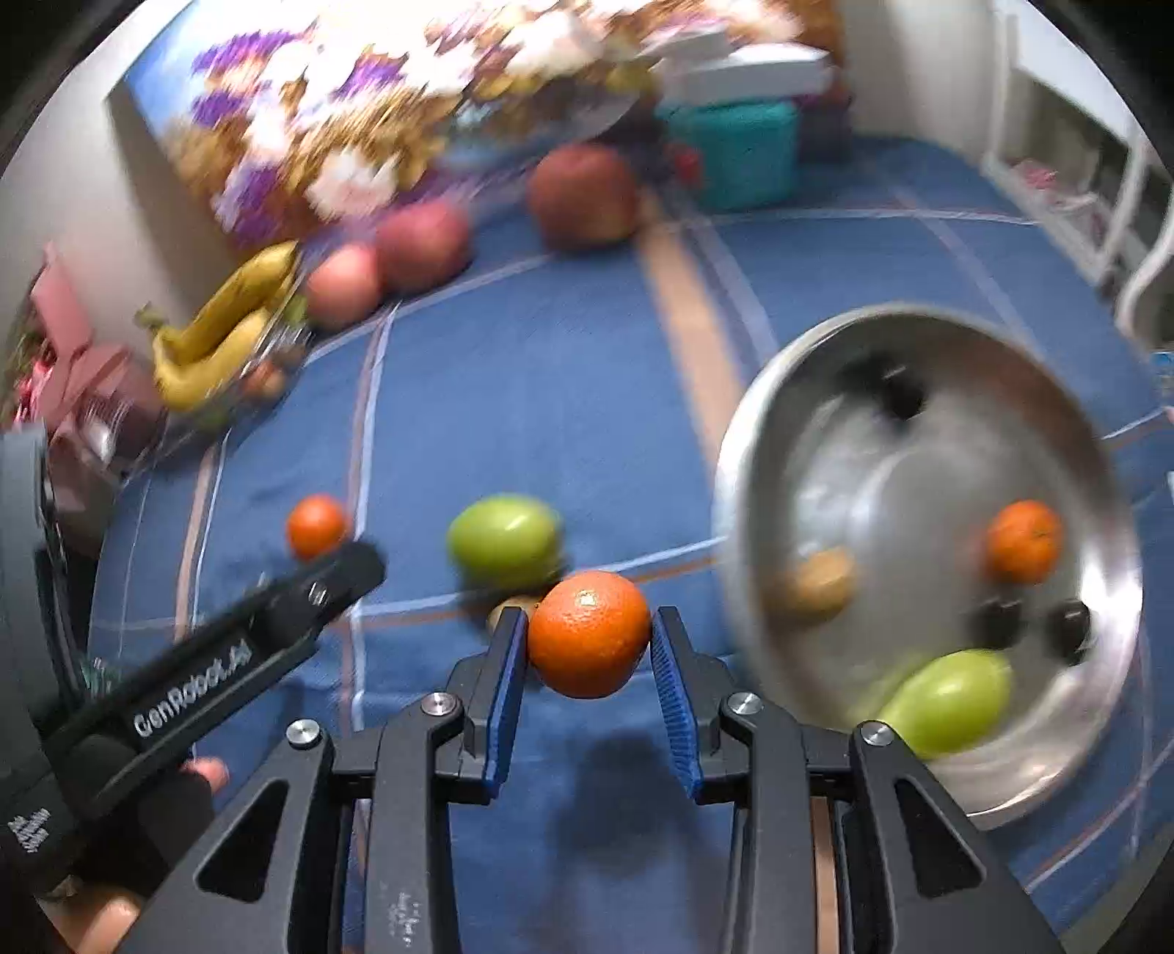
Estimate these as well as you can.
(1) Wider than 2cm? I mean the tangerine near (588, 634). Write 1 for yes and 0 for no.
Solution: 1
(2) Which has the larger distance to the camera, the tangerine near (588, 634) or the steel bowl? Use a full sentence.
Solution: Comparing the steel bowl and the tangerine near (588, 634), the more distant object is the steel bowl.
